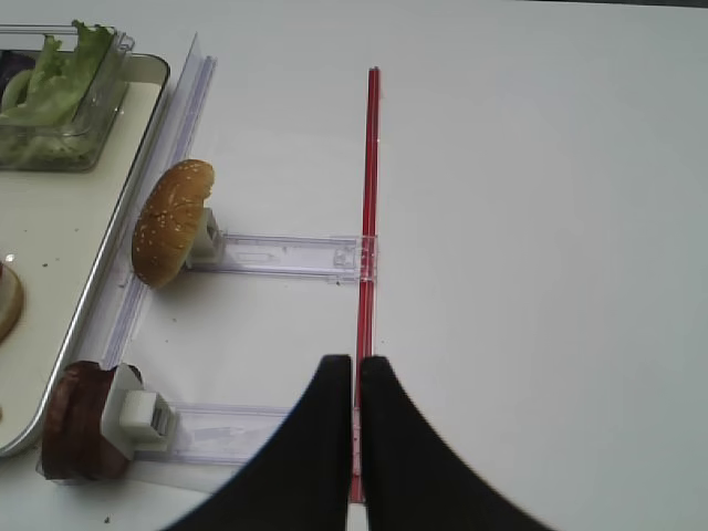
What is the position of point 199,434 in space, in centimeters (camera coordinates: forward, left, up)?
(32.9, 9.5, -11.2)

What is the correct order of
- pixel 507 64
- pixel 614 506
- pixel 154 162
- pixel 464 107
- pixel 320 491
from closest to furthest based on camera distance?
pixel 320 491 → pixel 614 506 → pixel 154 162 → pixel 464 107 → pixel 507 64

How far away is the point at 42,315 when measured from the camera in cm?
37.0

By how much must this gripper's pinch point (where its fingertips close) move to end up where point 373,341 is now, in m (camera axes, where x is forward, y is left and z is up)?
(0.248, -0.011, -0.030)

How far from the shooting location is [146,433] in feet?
0.966

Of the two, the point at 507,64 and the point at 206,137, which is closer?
the point at 206,137

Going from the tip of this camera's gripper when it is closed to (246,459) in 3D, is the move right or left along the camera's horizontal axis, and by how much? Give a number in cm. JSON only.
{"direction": "left", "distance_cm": 6.5}

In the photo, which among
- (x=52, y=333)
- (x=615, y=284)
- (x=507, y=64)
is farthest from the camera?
(x=507, y=64)

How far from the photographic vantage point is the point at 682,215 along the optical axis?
0.436 metres

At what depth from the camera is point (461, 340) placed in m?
0.369

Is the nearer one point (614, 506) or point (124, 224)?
point (614, 506)

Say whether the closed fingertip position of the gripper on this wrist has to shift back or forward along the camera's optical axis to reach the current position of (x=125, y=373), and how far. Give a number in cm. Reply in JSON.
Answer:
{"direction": "forward", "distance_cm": 17.4}

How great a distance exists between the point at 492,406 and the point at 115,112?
0.394m

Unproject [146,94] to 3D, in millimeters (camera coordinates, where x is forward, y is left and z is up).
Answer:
(498, 193, 141)

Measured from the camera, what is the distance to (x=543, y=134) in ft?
1.597

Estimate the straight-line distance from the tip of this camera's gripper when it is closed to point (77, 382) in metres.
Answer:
0.227

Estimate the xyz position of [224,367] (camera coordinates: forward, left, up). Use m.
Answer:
(0.354, 0.087, -0.078)

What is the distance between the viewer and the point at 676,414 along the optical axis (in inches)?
13.51

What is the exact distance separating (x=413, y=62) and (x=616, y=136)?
204 millimetres

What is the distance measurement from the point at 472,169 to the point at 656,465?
0.826 ft

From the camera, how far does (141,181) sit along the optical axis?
17.38 inches

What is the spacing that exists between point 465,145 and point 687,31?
0.311 meters

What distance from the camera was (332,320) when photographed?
376mm

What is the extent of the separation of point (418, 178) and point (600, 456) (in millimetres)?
242

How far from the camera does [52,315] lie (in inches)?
14.57

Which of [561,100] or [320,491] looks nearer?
[320,491]

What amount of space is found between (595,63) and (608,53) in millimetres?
24
